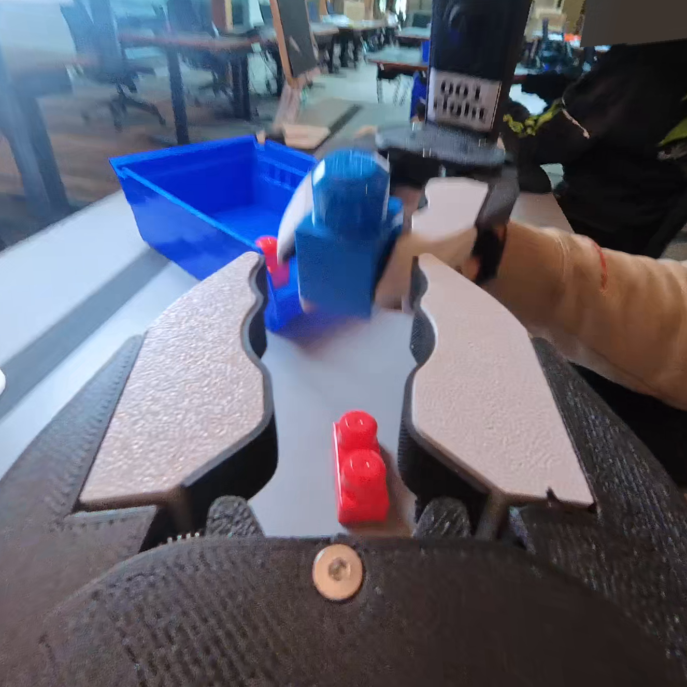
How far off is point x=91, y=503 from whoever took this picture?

Roughly 6.4 centimeters.

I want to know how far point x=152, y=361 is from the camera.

Roughly 8.6 centimeters.

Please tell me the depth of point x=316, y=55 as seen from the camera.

Roughly 107.0 centimeters.

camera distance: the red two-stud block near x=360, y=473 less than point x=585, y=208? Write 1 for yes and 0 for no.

1

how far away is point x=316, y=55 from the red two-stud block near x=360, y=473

Roughly 120.4 centimeters.

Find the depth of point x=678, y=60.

Roughly 68.8 centimeters.

